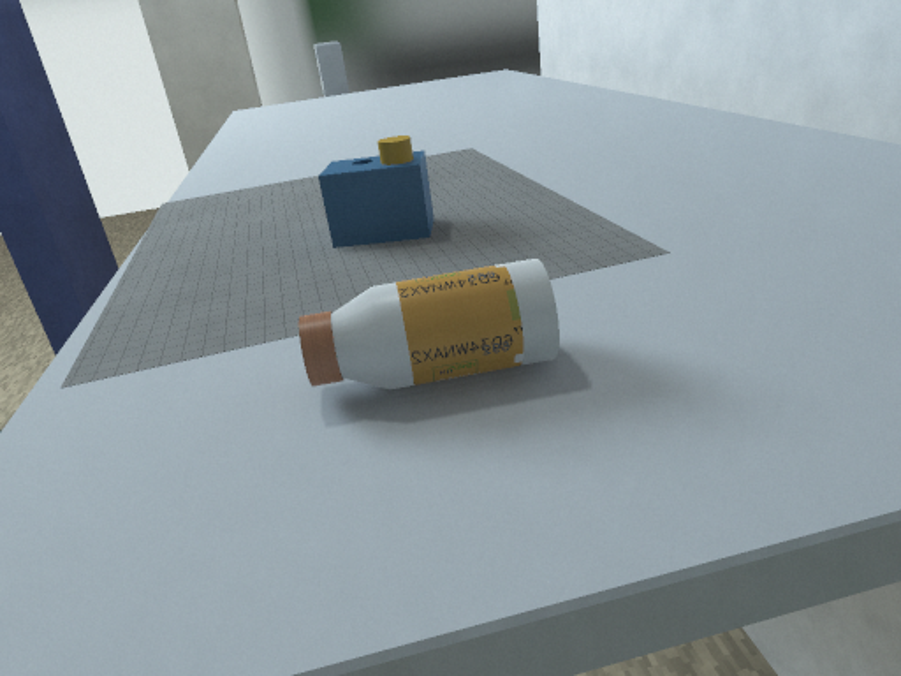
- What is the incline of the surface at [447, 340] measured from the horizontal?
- 79°
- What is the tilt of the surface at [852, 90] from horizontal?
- 90°
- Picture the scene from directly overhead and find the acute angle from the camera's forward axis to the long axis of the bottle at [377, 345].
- 85°
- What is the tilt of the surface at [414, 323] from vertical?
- 35°
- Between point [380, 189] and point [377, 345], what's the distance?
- 22.0 centimetres
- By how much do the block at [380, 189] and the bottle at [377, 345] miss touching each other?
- 17.2 centimetres
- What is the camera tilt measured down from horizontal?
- 26°
